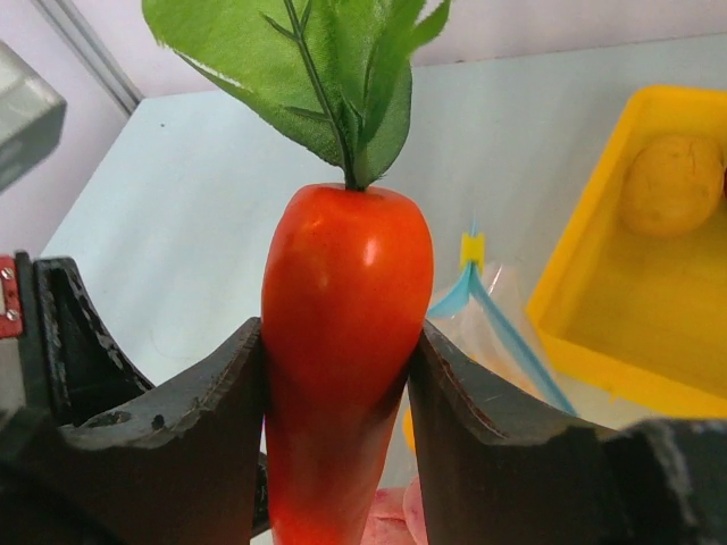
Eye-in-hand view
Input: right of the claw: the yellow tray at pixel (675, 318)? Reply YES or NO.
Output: YES
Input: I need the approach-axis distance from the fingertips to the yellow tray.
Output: 11 centimeters
